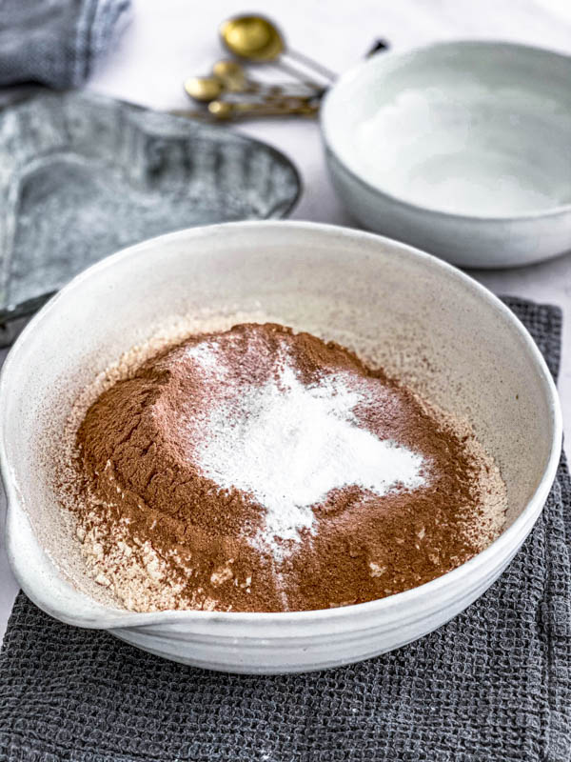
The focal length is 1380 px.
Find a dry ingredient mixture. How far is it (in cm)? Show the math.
Location: (272, 479)
Edge pixels: (67, 471), (504, 487)
Apparent size = sqrt((504 - 67)^2 + (487 - 471)^2) = 437 px
Physical size: about 17.5 cm
Distance from the camera = focal length * physical size / apparent size = 1380 * 17.5 / 437 = 55.3 cm
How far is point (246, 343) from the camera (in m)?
0.595
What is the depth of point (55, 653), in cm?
53.8
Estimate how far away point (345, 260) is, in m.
0.626
